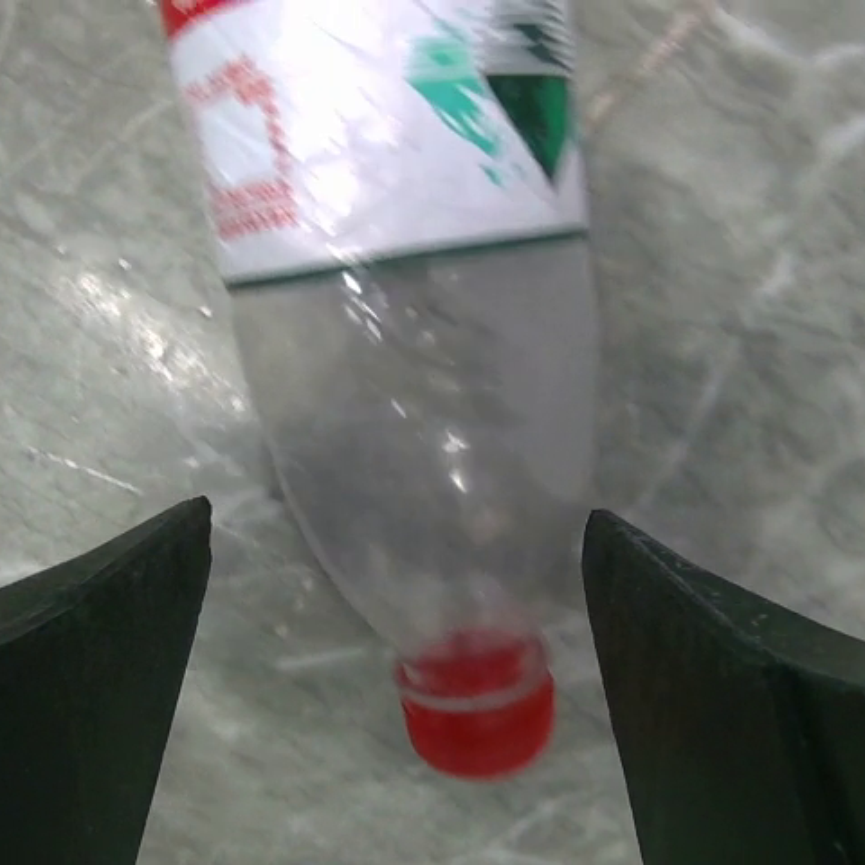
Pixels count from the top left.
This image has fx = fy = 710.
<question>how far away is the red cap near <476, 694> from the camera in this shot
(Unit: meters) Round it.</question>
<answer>0.14 m.</answer>
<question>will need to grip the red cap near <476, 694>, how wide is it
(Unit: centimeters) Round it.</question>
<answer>3 cm.</answer>
